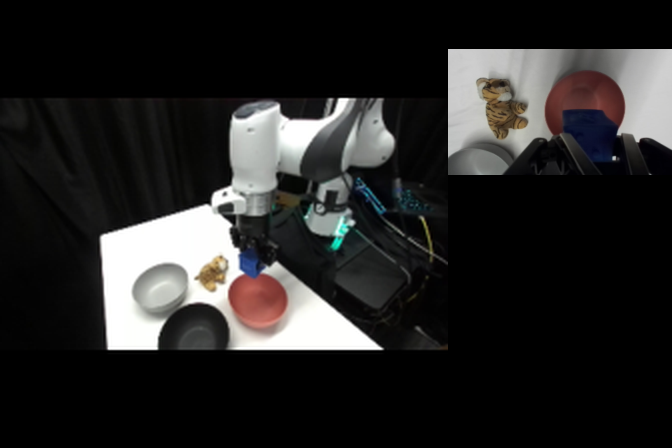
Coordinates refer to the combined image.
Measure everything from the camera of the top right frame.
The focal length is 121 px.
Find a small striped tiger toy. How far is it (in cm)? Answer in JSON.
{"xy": [502, 106], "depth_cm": 28.0}
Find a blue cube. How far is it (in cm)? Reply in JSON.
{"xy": [589, 135], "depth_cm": 11.9}
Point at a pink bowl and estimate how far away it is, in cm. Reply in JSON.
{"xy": [579, 92], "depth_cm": 30.6}
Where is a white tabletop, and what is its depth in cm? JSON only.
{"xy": [648, 80], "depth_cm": 31.2}
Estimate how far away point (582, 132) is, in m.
0.12
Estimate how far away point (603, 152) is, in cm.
12.3
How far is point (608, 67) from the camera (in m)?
0.30
